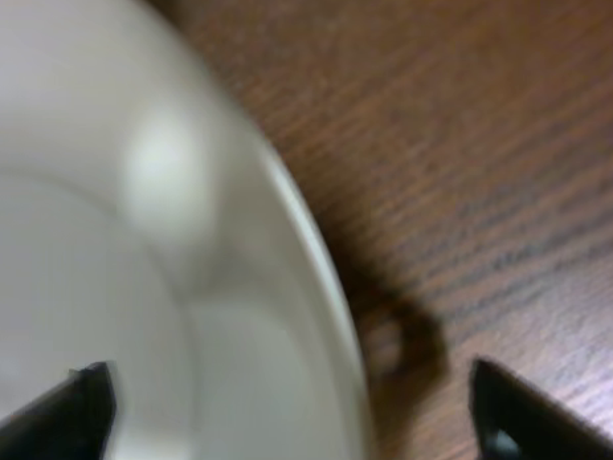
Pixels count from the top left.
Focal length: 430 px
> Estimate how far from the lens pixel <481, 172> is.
About 4 inches
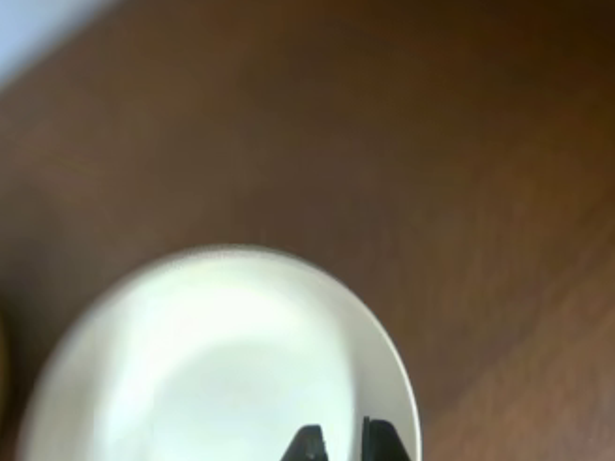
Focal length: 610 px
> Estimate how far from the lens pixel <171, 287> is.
About 14 inches
